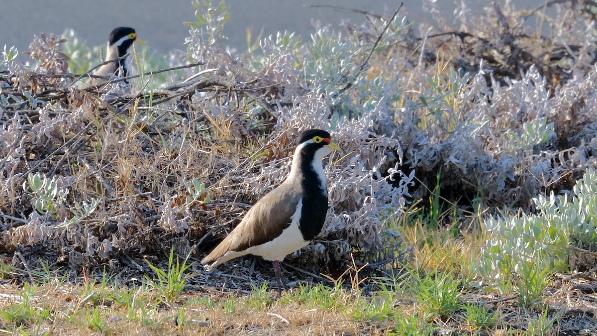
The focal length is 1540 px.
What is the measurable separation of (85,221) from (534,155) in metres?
3.27

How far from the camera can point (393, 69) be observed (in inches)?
515

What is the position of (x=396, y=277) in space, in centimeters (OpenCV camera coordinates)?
(55, 62, 866)

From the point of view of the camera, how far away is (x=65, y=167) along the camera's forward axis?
9156 millimetres

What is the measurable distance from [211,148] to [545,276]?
2399mm

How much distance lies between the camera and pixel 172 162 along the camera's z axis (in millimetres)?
8758

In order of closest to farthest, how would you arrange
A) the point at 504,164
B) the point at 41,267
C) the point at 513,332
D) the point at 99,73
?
the point at 513,332, the point at 41,267, the point at 504,164, the point at 99,73

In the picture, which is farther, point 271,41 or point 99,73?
point 99,73

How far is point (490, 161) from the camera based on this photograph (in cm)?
1023

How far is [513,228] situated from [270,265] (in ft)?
6.01

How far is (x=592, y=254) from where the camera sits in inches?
299

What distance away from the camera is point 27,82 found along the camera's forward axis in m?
9.62

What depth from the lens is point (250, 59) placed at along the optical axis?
14414 mm

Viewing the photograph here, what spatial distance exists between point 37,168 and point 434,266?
2.37 metres

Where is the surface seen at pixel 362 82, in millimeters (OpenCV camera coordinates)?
(448, -600, 10773)

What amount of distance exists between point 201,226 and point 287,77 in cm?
194

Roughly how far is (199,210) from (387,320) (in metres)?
1.99

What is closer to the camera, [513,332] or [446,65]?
[513,332]

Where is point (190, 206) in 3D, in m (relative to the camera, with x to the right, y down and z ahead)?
(-0.60, 0.21, 8.47)

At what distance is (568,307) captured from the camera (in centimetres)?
708

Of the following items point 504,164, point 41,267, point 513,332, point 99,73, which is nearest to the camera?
point 513,332

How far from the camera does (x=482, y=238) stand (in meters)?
9.34

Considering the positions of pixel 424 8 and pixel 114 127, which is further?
pixel 424 8
